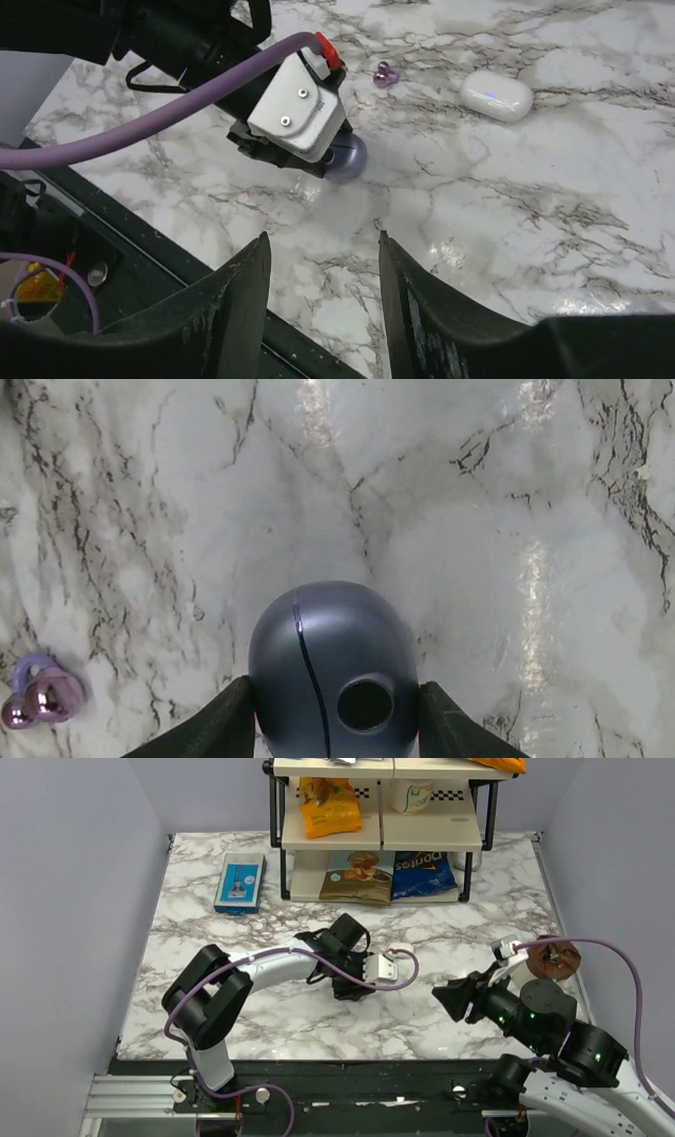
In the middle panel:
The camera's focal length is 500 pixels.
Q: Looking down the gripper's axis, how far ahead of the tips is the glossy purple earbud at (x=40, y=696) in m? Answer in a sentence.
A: The glossy purple earbud at (x=40, y=696) lies ahead of the gripper tips, along the gripper axis, by 0.006 m.
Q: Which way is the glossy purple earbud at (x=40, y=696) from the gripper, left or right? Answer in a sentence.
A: Aligning the TCP with the glossy purple earbud at (x=40, y=696) requires a shift to the left.
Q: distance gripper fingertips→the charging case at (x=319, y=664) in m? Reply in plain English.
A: Distance from the fingertips to the charging case at (x=319, y=664): 0.024 m.
